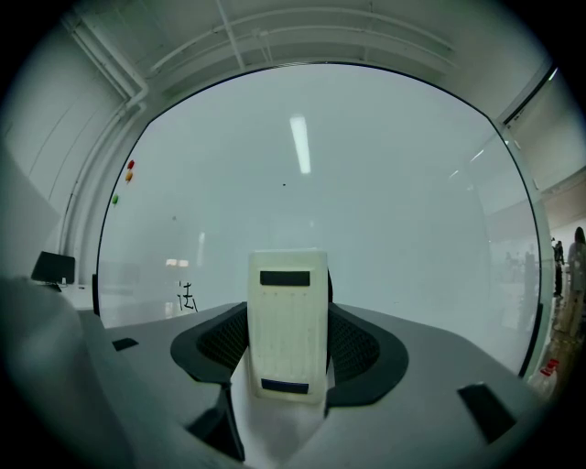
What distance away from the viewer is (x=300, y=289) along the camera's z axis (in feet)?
0.273

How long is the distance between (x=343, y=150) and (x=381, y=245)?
104 millimetres

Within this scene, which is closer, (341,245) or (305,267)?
(305,267)

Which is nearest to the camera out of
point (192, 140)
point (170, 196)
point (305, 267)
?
point (305, 267)

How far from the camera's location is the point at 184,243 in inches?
5.36

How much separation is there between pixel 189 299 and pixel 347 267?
16.2 centimetres

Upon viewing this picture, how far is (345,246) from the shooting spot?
0.110 m

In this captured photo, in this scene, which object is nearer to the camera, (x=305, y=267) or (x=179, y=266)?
(x=305, y=267)

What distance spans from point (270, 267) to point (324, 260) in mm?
35

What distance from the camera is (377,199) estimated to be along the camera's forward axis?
114 mm

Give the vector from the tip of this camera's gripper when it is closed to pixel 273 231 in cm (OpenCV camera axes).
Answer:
(-0.9, -5.7, 1.6)

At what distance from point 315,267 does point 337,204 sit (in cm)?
6.3

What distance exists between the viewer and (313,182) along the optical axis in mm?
126

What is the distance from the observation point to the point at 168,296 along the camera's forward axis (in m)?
0.127

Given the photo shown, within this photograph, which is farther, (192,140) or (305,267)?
(192,140)

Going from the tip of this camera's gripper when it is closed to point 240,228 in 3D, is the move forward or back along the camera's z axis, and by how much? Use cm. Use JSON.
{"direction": "forward", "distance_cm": 2.2}

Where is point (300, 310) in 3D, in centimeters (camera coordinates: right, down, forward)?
(0.6, 4.6, 8.0)

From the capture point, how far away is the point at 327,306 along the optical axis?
0.082 m

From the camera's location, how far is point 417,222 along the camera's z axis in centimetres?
10.3

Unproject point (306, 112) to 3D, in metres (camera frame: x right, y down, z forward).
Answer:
(0.020, -0.168, 0.151)

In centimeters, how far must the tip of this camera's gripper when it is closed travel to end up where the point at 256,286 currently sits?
3.2

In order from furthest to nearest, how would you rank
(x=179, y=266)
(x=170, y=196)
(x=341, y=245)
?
(x=170, y=196) > (x=179, y=266) > (x=341, y=245)

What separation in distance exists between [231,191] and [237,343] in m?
0.138

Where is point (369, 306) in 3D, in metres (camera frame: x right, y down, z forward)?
(0.064, 0.058, 0.097)

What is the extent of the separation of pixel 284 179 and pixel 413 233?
0.438ft

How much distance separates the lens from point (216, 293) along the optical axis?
118 millimetres

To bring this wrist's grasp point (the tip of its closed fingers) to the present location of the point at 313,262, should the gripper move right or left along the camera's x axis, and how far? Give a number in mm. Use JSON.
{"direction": "right", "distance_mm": 21}
